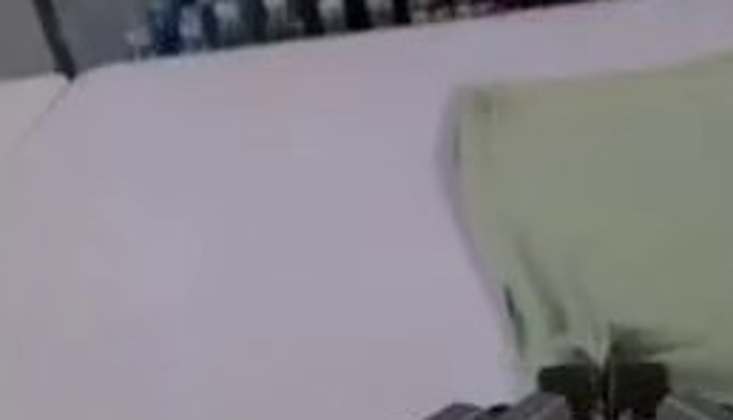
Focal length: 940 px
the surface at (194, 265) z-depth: 506mm.
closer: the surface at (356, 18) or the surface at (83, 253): The surface at (83, 253).
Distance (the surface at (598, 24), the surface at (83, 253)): 371mm.
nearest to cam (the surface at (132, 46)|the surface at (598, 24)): The surface at (598, 24).
